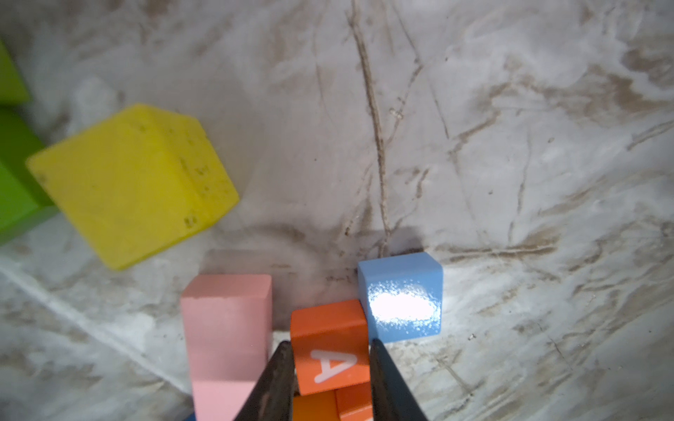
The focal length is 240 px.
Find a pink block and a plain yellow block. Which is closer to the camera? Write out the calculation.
Pink block: at (225, 303), depth ≈ 8.1 cm
Plain yellow block: at (137, 180), depth ≈ 5.4 cm
Comparison: 5.4 < 8.1
Closer: plain yellow block
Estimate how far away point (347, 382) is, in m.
0.096
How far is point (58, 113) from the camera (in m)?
0.074
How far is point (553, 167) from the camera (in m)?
0.098
